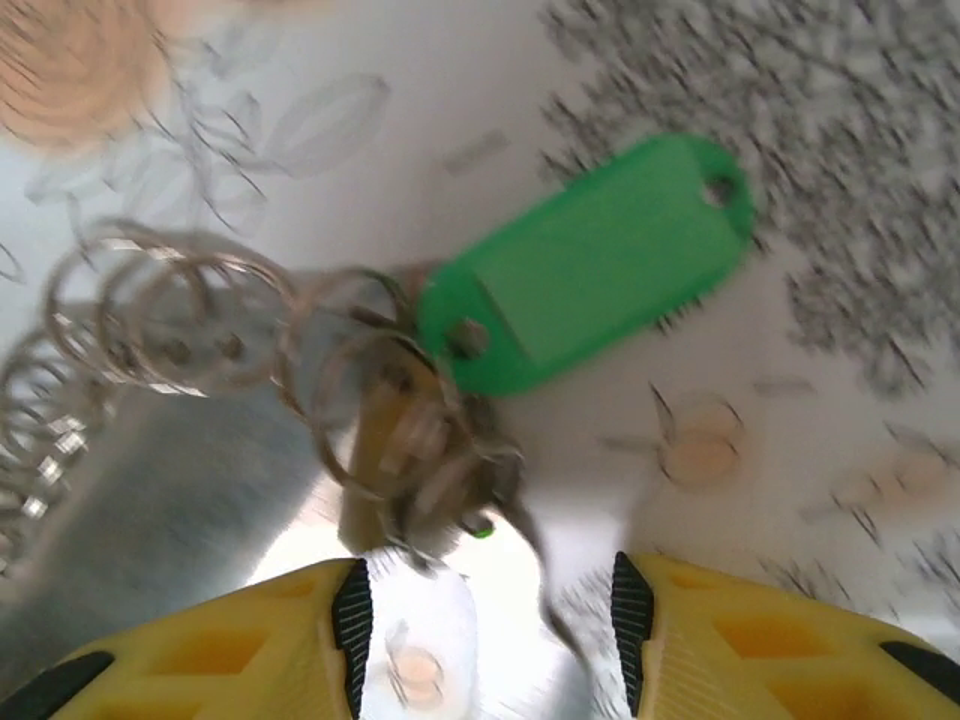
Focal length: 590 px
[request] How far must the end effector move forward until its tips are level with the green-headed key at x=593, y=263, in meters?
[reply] 0.009 meters
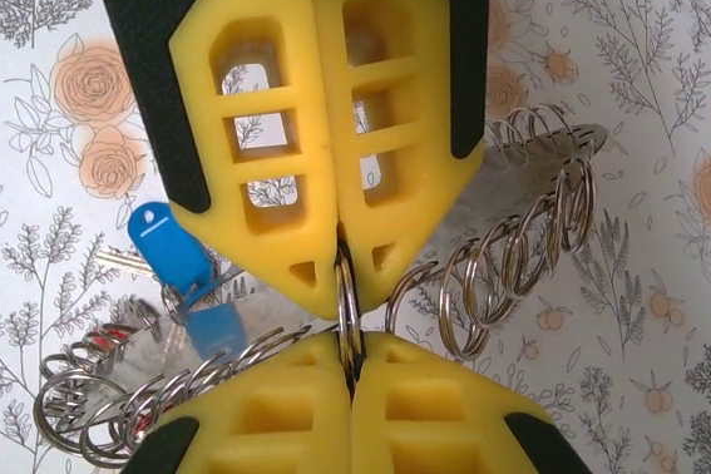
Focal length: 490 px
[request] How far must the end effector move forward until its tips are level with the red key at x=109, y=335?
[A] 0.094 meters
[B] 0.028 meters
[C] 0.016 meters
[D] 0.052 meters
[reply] A
